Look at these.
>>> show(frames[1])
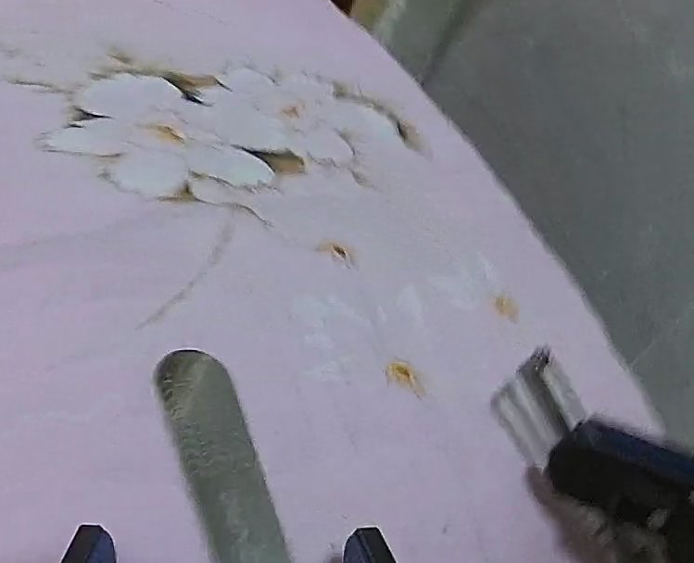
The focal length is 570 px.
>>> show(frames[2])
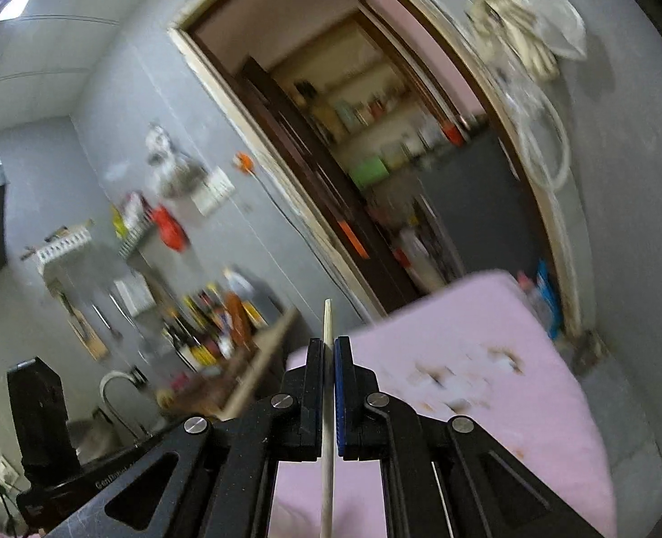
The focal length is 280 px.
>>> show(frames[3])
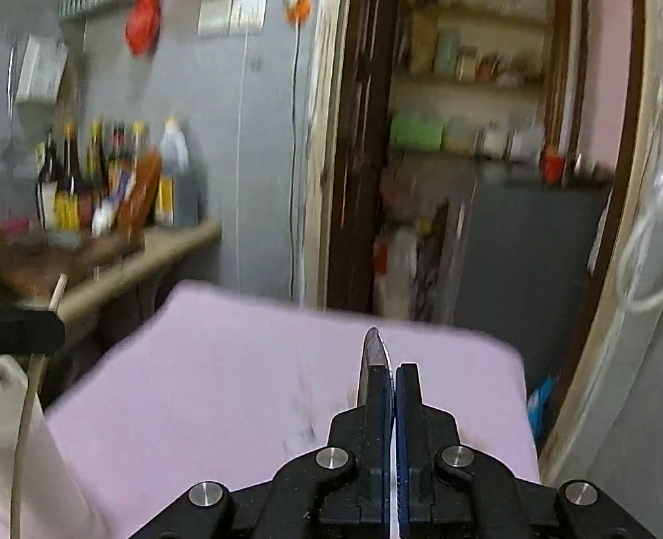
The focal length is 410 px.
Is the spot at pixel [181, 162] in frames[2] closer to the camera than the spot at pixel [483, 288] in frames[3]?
Yes.

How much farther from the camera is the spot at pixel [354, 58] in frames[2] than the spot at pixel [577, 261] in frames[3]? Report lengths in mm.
589

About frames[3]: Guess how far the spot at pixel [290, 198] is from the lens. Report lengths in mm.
884

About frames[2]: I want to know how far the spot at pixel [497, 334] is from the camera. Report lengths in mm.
331

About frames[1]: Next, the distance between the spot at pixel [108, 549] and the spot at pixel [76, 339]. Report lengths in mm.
65

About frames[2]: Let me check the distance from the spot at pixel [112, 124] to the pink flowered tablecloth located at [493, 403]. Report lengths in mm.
1521

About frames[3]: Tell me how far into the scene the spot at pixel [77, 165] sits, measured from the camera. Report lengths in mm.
817

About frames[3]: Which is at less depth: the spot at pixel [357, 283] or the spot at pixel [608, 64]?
spot at pixel [608, 64]

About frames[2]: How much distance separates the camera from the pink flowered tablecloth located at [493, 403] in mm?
248

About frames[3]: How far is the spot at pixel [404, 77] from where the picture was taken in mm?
1930

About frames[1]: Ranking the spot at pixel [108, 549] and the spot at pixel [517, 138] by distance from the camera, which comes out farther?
spot at pixel [517, 138]

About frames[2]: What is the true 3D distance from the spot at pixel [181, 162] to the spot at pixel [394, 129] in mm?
1623

